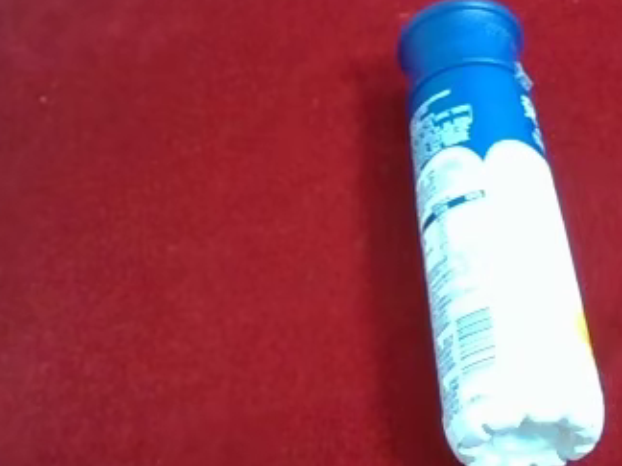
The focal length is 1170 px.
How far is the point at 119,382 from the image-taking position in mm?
410

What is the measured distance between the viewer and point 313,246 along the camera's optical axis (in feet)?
1.427

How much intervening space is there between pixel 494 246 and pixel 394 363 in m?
0.060

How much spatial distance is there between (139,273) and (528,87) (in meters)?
0.158

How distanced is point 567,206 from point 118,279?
16.8cm

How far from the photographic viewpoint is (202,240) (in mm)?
441

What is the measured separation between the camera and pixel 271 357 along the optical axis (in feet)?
1.345

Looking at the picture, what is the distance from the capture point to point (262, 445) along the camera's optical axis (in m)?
0.391

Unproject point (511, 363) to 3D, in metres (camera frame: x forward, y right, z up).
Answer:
(0.346, 0.060, -0.039)

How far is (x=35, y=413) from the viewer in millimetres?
406

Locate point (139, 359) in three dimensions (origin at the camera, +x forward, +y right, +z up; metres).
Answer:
(0.414, -0.059, -0.044)

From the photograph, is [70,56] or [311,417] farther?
[70,56]

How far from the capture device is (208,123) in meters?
0.473

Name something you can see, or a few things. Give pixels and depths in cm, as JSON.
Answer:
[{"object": "bottle", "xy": [492, 254], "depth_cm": 36.9}]

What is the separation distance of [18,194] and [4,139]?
29 mm

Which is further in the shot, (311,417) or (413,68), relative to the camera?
(413,68)

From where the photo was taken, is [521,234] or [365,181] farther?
[365,181]

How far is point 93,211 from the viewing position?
1.486ft
